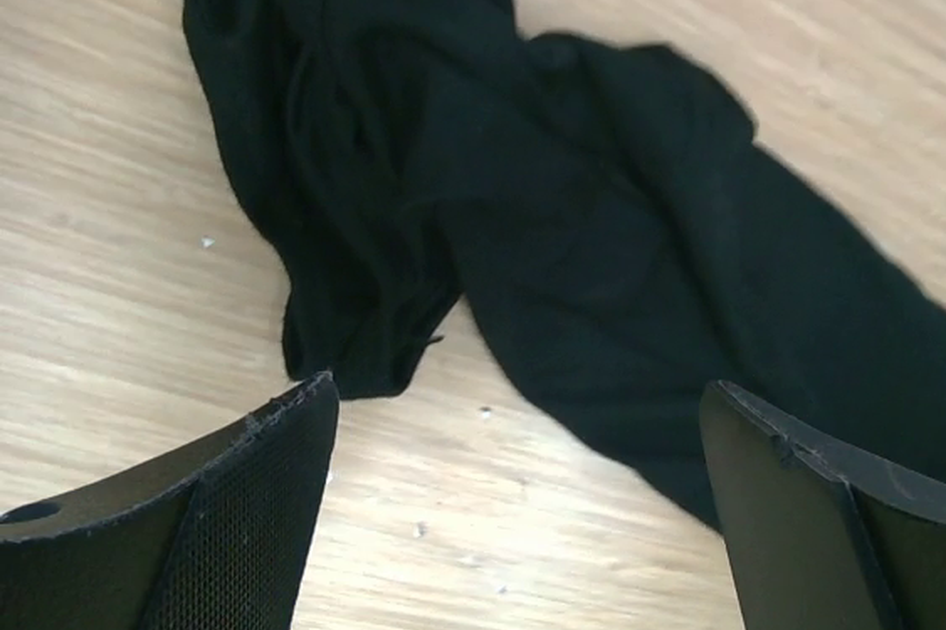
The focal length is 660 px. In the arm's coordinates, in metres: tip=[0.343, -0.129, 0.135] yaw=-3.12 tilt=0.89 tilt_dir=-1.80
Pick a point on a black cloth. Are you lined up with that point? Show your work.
Black cloth: pixel (420, 153)
Spot straight below the gripper: (436, 351)
Offset right in the picture ≈ -0.013 m
Offset up in the picture ≈ 0.068 m
Picture right, in the arm's axes = (cos(yaw), sin(yaw)) = (cos(-3.12), sin(-3.12)) = (-1.000, -0.022)
Picture up, in the arm's axes = (-sin(yaw), cos(yaw)) = (0.022, -1.000)
Move = offset right · picture right + offset up · picture up = -0.013 · (-1.000, -0.022) + 0.068 · (0.022, -1.000) = (0.014, -0.068) m
Goal = tip + move = (0.343, -0.129) + (0.014, -0.068) = (0.357, -0.197) m
Distance to move = √(0.014² + (-0.068)²) = 0.069 m
Lined up (within 0.02 m)? 0.069 ≥ 0.02, so no
